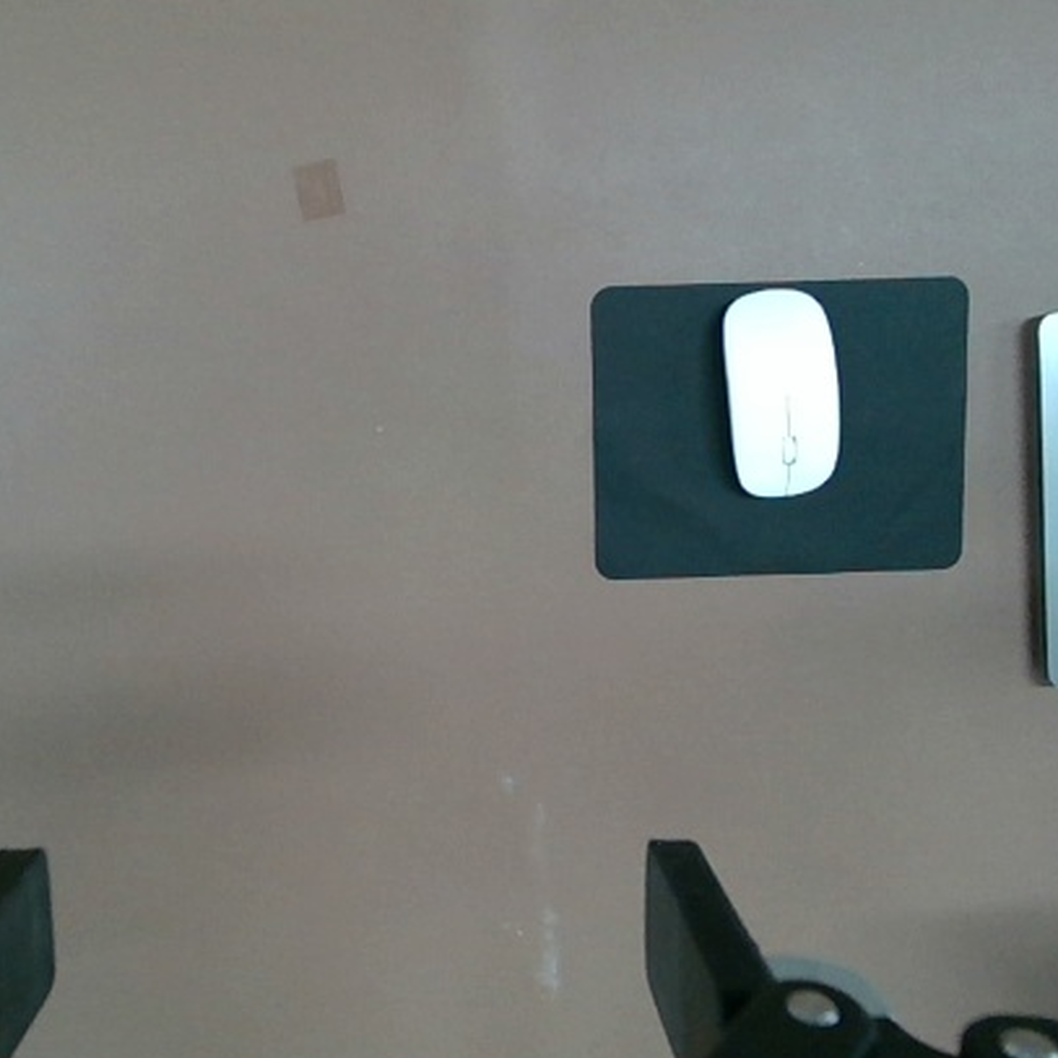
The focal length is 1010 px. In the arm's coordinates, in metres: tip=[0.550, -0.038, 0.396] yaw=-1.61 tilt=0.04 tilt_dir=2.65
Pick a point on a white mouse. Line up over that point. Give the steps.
White mouse: pixel (781, 347)
Spot straight below the gripper: (412, 502)
Error right in the picture ≈ 0.200 m
Error up in the picture ≈ 0.082 m
Picture right, in the arm's axes = (cos(yaw), sin(yaw)) = (cos(-1.61), sin(-1.61)) = (-0.039, -0.999)
Picture up, in the arm's axes = (-sin(yaw), cos(yaw)) = (0.999, -0.039)
Move = error right × picture right + error up × picture up = 0.200 × (-0.039, -0.999) + 0.082 × (0.999, -0.039) = (0.074, -0.203) m
Target = tip + move = (0.550, -0.038) + (0.074, -0.203) = (0.624, -0.241) m
Distance to move = √(0.074² + (-0.203)²) = 0.216 m
Lined up before the move (within 0.02 m)? 0.216 ≥ 0.02, so no
